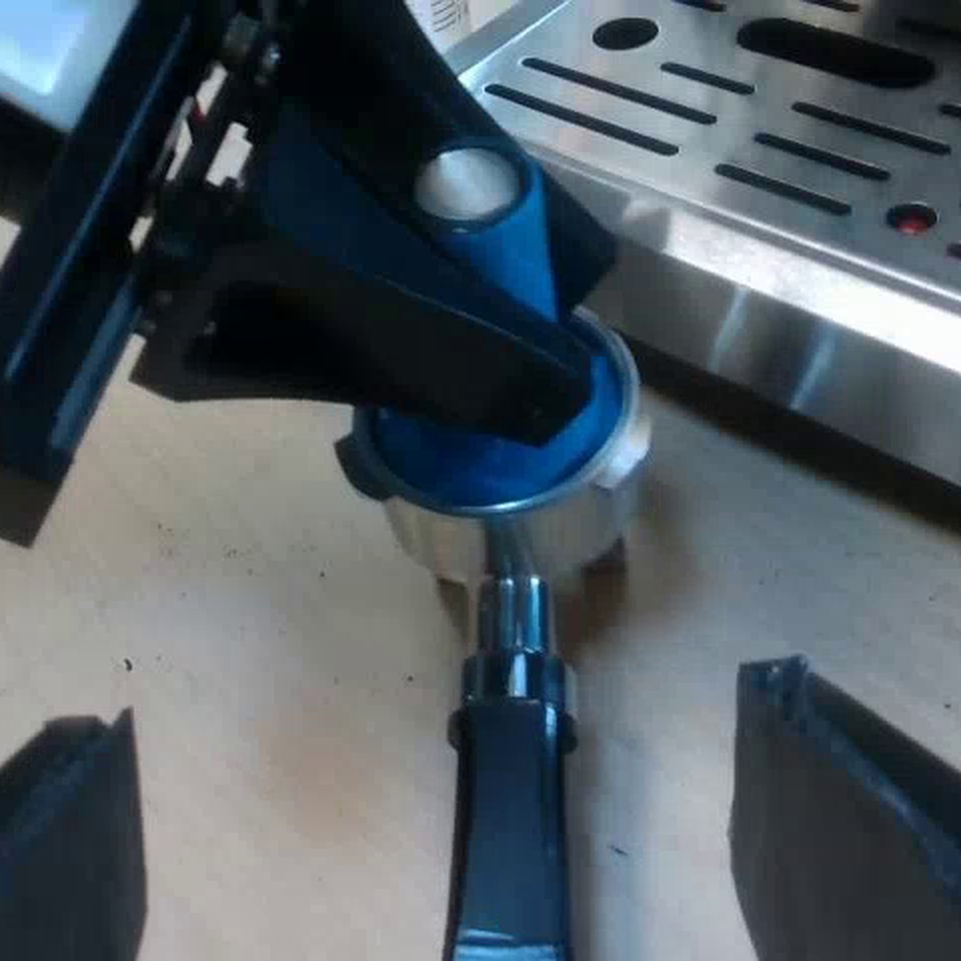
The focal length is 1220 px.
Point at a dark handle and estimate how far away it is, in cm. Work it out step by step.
Pixel: (507, 915)
Endpoints: (455, 829), (565, 829)
Apparent size = 565 - 455 = 110 px
Actual size: about 2.1 cm
Depth = focal length * actual size / apparent size = 1220 * 2.1 / 110 = 23.3 cm
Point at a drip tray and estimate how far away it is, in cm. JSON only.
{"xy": [809, 171], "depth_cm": 29.7}
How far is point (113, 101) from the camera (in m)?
0.174
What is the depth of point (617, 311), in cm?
31.5
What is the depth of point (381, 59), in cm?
21.7
